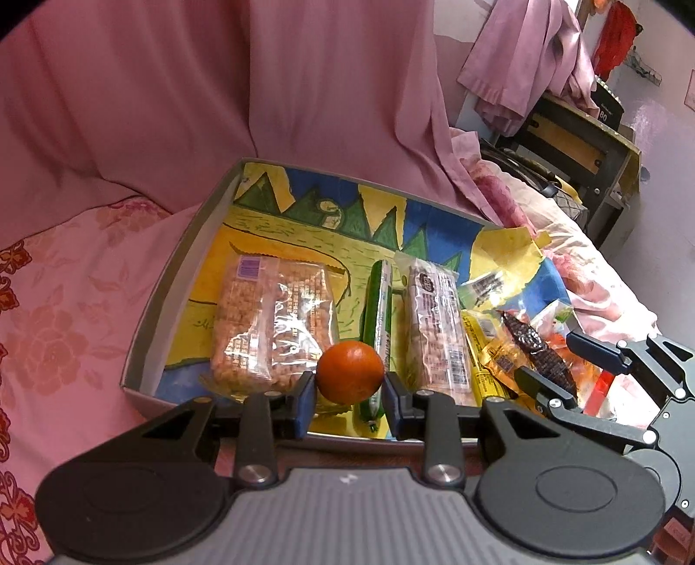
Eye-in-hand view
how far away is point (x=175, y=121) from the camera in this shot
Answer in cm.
About 29.0 cm from the camera.
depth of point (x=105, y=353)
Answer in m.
Depth: 0.151 m.
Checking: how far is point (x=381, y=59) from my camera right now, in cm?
Approximately 35.8 cm.
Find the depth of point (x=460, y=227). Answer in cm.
About 34.3 cm from the camera.
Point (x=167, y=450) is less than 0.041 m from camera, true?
no
